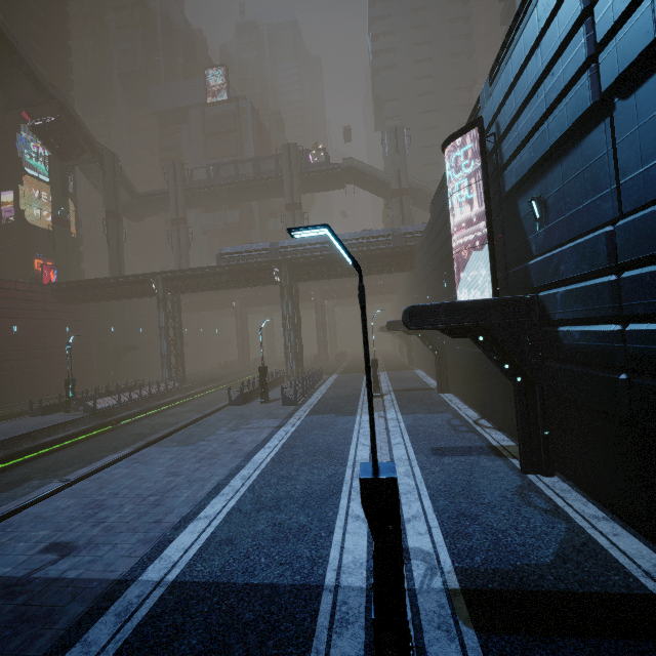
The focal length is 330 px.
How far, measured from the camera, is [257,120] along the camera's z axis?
204 ft

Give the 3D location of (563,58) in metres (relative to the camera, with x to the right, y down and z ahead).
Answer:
(5.10, -5.84, 7.12)

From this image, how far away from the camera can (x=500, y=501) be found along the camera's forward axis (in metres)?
7.81

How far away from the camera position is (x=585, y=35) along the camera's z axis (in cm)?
638

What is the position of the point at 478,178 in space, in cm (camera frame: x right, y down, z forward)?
(588, -584, 1284)

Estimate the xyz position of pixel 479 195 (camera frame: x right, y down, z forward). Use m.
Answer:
(5.93, -5.21, 12.88)

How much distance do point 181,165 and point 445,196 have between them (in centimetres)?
4162

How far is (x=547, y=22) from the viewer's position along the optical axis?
7.63 meters

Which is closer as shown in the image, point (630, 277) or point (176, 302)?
point (630, 277)

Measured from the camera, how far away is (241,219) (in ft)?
185

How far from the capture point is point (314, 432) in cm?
1468

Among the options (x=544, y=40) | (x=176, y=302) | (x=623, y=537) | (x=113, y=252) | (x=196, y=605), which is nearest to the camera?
(x=196, y=605)

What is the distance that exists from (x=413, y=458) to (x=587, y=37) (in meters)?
11.1

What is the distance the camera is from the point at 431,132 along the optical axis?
56250 millimetres

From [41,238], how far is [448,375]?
56325 mm

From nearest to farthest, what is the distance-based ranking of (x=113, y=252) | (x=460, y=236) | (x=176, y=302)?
(x=460, y=236) → (x=176, y=302) → (x=113, y=252)

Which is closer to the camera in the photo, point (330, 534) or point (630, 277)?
point (630, 277)

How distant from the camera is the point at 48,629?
5.11 metres

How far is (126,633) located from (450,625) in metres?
4.79

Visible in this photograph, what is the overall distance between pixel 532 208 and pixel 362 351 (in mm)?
70067

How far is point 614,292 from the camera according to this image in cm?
622

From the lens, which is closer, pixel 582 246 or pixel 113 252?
pixel 582 246

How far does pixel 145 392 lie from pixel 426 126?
58303 millimetres
